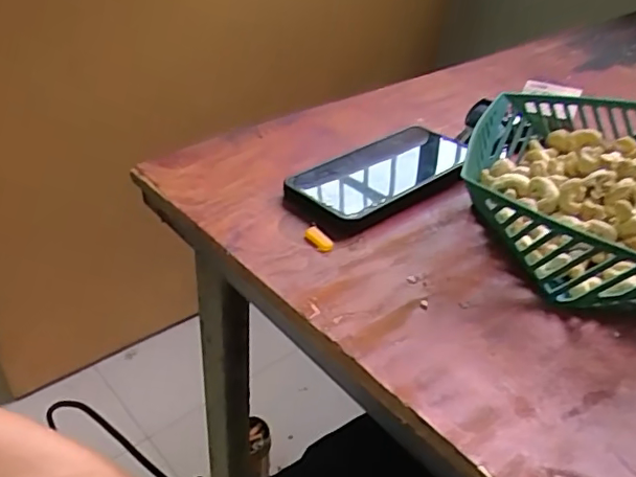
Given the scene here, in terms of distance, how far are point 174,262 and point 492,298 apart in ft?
2.031

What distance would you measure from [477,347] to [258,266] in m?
0.146

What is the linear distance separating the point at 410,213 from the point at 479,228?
50 millimetres

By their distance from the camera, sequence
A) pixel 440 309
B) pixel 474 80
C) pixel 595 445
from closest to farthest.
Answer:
pixel 595 445
pixel 440 309
pixel 474 80

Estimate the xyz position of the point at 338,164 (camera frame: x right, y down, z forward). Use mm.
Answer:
(16, -58, 471)

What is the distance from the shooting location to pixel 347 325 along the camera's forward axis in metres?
0.345

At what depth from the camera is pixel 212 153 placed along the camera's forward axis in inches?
19.57

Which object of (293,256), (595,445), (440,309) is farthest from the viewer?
(293,256)

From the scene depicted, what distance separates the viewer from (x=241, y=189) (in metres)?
0.460

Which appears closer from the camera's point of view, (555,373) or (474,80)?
(555,373)

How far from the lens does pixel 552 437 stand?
0.288 meters

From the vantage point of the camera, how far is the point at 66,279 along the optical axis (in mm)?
960

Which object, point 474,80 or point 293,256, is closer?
point 293,256

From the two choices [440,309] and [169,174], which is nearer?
[440,309]

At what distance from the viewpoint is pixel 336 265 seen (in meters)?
0.388

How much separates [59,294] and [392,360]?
2.625 feet

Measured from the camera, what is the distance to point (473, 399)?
30.4 cm

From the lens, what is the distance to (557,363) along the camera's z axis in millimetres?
325

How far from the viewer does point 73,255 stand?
933 mm

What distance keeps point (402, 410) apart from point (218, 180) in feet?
0.814

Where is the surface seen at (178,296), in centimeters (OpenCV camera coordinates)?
(-22.1, 9.2, 93.9)

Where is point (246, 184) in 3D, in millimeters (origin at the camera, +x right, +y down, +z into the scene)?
(-56, -42, 467)

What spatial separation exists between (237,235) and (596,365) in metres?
0.237
